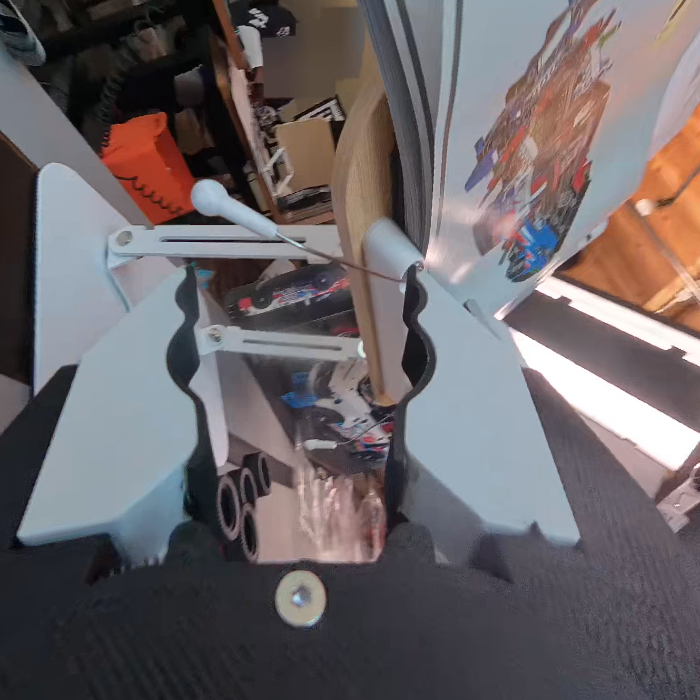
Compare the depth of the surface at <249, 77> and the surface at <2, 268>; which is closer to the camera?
The surface at <2, 268>

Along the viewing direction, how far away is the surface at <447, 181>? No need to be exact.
14 centimeters

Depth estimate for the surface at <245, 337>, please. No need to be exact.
36 centimeters

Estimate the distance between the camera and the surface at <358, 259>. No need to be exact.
18 centimeters

